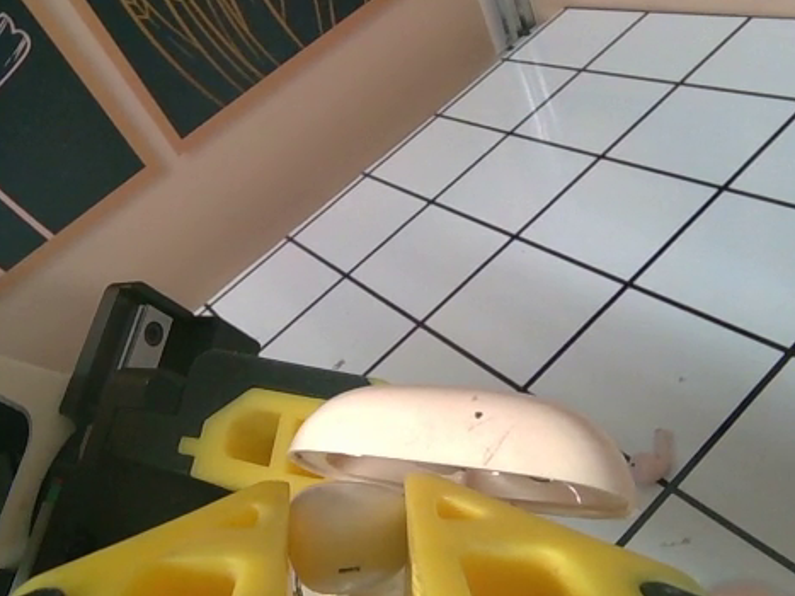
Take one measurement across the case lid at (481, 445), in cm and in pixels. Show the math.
True size ~ 4.8 cm
Endpoints: (309, 417), (635, 470)
Apparent size = sqrt((635 - 309)**2 + (470 - 417)**2) = 330 px
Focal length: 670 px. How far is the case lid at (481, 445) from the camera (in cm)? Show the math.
Depth = focal length * true size / apparent size = 670 * 4.8 / 330 = 9.7 cm
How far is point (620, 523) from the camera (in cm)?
32.6
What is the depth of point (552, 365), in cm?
41.0
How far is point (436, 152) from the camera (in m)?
0.638
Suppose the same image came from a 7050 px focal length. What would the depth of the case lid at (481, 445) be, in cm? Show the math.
Depth = focal length * true size / apparent size = 7050 * 4.8 / 330 = 102.5 cm
